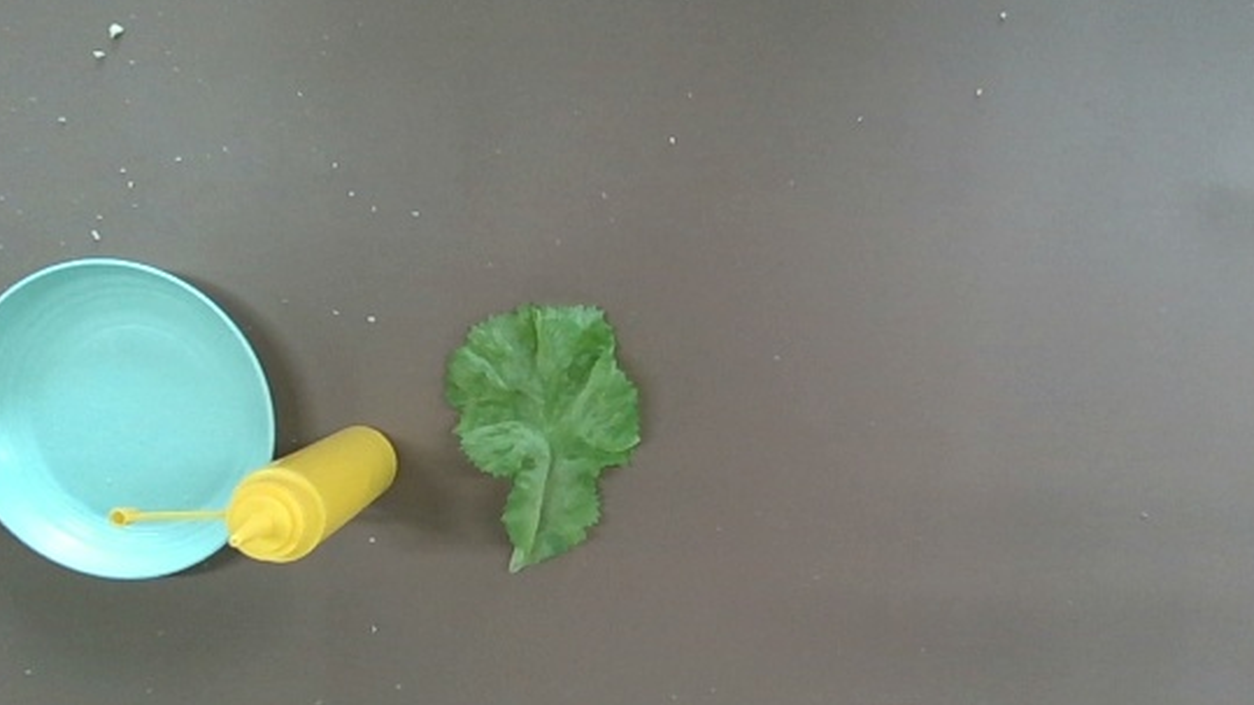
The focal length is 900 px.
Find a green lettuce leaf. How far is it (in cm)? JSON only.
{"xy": [540, 392], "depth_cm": 55.6}
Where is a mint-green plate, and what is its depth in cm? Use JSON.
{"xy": [112, 389], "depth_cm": 56.7}
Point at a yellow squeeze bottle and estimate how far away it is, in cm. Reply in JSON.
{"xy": [294, 501], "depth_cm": 42.9}
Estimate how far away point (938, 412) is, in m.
0.566
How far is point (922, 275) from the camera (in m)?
0.554
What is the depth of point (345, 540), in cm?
58.3
